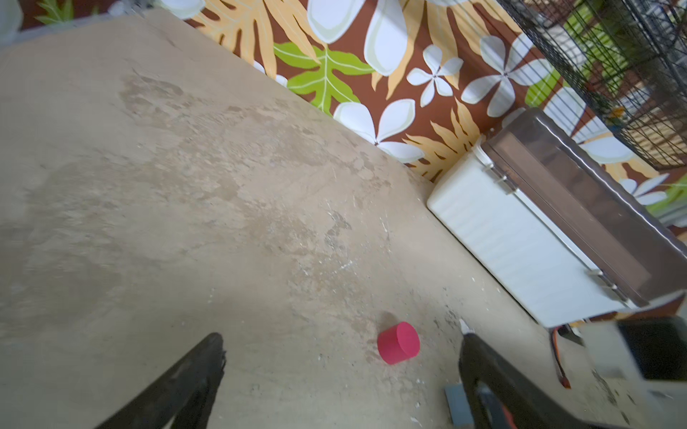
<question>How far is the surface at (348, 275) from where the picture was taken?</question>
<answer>Around 276 millimeters</answer>
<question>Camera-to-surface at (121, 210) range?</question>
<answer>Around 190 millimeters</answer>
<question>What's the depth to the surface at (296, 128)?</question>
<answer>Around 390 millimeters</answer>
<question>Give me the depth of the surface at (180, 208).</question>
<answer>Around 217 millimeters</answer>
